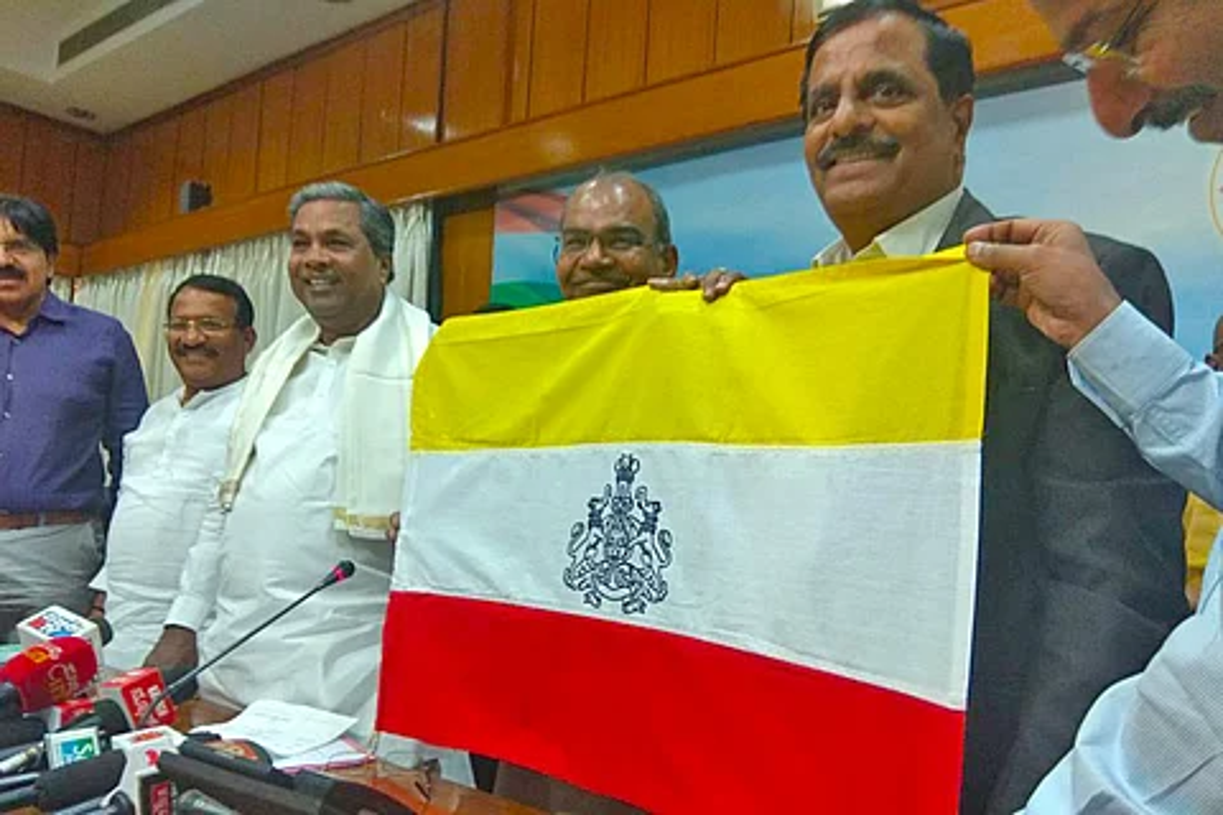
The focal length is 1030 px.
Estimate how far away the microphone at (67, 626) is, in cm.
170.1
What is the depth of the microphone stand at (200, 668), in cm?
159.1
